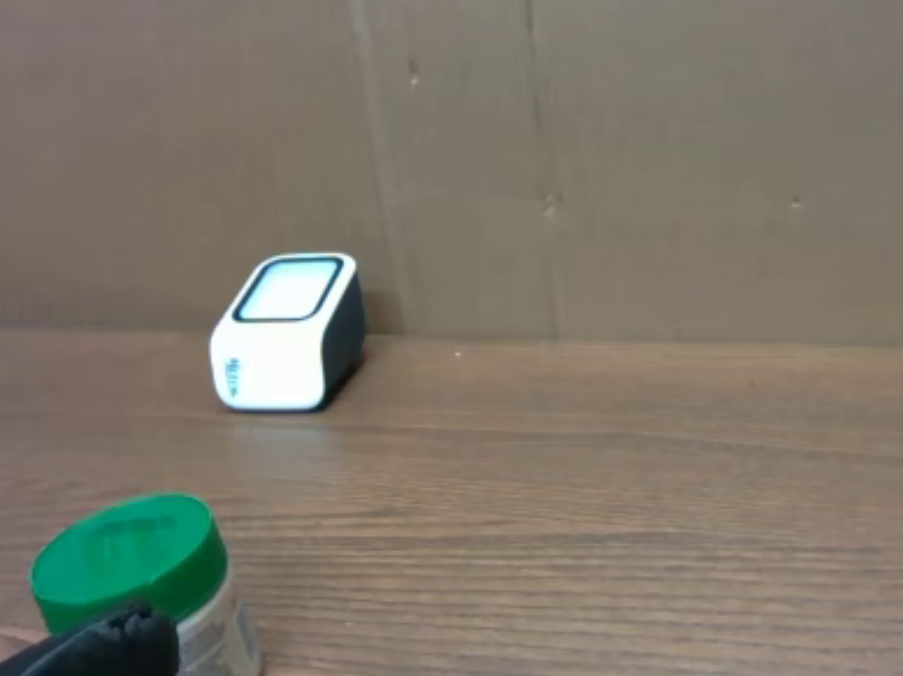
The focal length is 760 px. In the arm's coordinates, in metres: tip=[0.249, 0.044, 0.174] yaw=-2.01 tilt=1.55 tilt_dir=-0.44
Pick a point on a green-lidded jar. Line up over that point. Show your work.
Green-lidded jar: pixel (142, 551)
Going straight down, the gripper lands: below the image
Offset right in the image ≈ -0.169 m
Offset up in the image ≈ 0.156 m
Image right, in the arm's axes = (cos(yaw), sin(yaw)) = (cos(-2.01), sin(-2.01)) = (-0.425, -0.905)
Image up, in the arm's axes = (-sin(yaw), cos(yaw)) = (0.905, -0.425)
Move = offset right × image right + offset up × image up = -0.169 × (-0.425, -0.905) + 0.156 × (0.905, -0.425) = (0.213, 0.087) m
Goal = tip + move = (0.249, 0.044) + (0.213, 0.087) = (0.462, 0.131) m
Distance to move = √(0.213² + 0.087²) = 0.230 m
Already lined up (within 0.02 m)? 0.230 ≥ 0.02, so no
